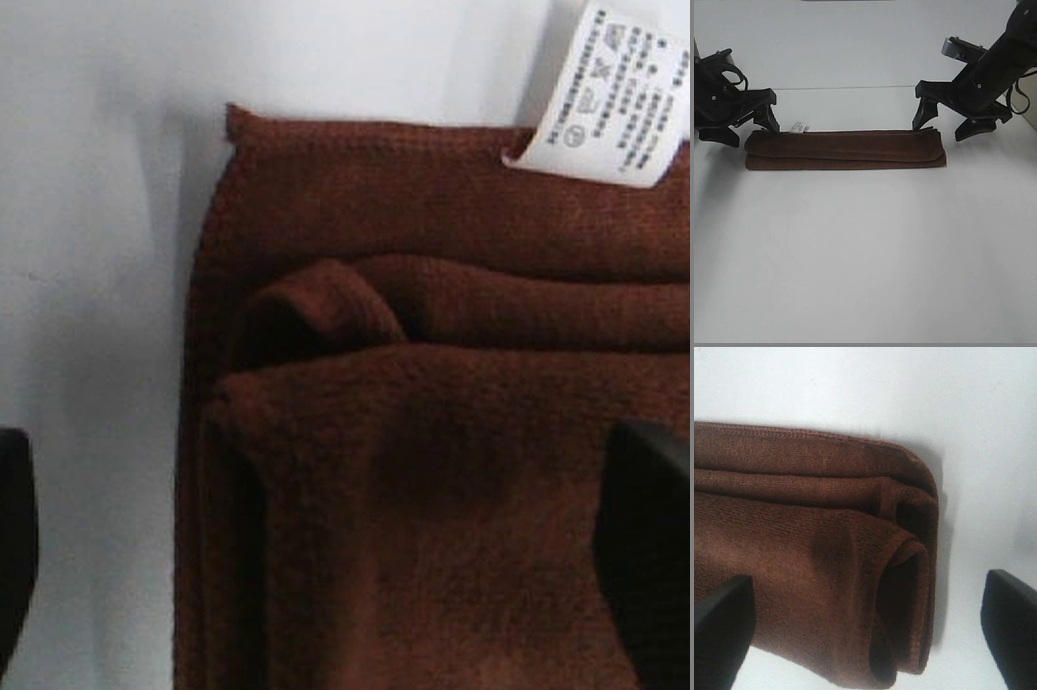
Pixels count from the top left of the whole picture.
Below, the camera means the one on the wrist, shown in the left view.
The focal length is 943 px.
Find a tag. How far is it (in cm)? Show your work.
Position in the image: (610, 93)
Opposite edges: (577, 177), (657, 29)
Apparent span = √((657 - 577)² + (177 - 29)²) = 168 px
Physical span ≈ 2.8 cm
Depth = focal length × physical span / apparent span = 943 × 2.8 / 168 = 15.7 cm
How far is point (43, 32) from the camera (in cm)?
13.8
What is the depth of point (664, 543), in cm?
10.3
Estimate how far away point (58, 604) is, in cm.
14.2
